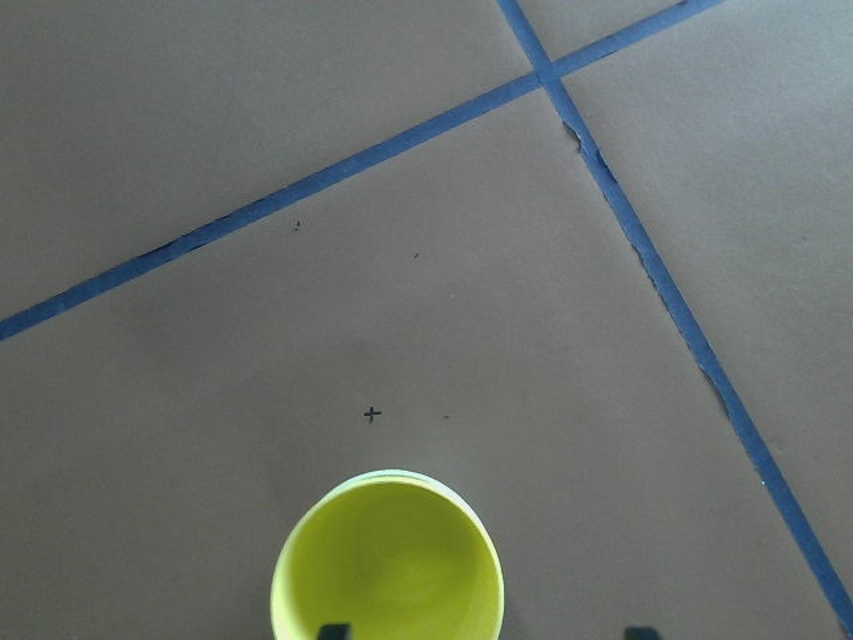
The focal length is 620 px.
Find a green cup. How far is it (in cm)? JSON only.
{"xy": [389, 559], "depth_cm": 28.9}
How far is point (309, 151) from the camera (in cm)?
33.1
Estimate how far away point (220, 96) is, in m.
0.34
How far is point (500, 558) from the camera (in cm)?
30.1
